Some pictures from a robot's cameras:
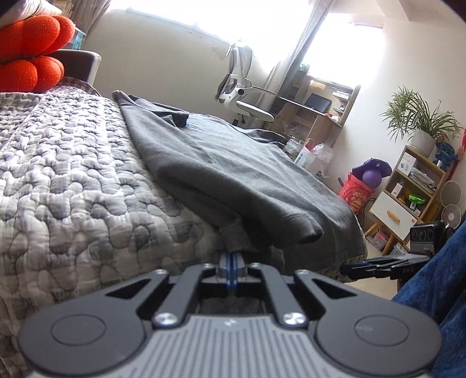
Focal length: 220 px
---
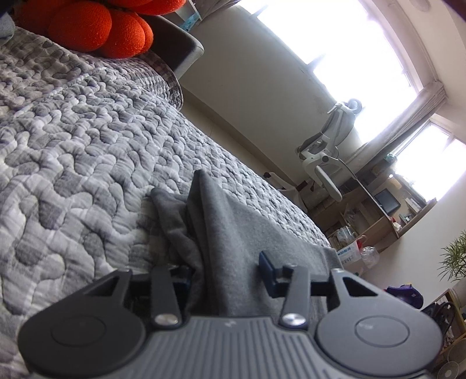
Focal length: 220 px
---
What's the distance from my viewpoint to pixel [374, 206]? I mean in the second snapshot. 77 inches.
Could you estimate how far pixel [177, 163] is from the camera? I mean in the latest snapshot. 9 inches.
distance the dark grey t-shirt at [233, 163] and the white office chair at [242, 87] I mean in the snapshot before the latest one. 64 inches.
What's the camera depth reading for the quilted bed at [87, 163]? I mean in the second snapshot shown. 5 inches.
